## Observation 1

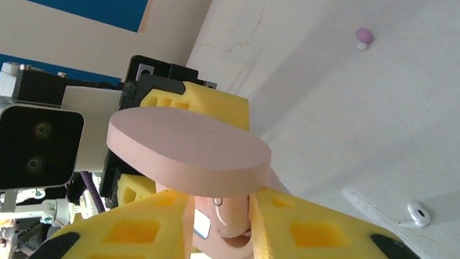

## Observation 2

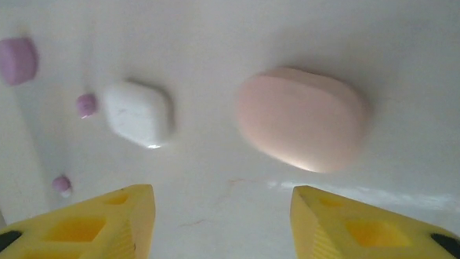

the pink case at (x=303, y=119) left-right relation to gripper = right
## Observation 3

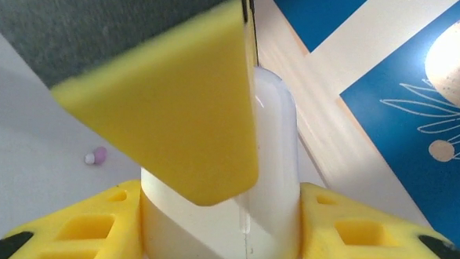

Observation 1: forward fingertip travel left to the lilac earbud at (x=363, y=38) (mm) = 304
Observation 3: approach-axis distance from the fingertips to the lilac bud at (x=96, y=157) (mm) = 219
